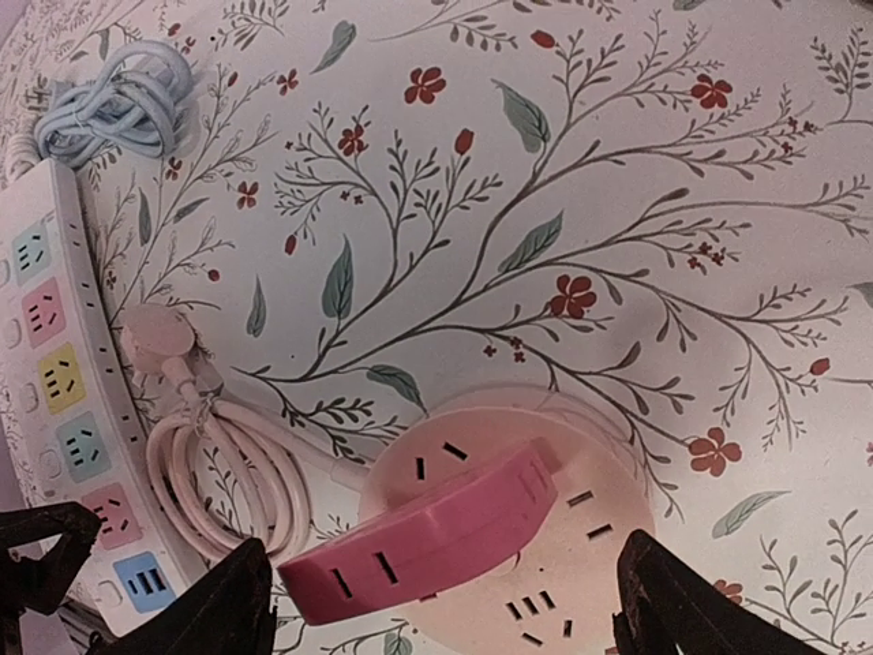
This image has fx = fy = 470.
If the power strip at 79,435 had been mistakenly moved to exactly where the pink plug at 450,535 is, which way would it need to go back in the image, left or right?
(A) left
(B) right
(A)
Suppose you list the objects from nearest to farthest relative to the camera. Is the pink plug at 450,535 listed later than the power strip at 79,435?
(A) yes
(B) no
(B)
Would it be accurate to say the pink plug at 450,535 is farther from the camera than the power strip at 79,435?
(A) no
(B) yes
(A)
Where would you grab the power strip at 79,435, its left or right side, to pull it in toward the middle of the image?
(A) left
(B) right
(B)
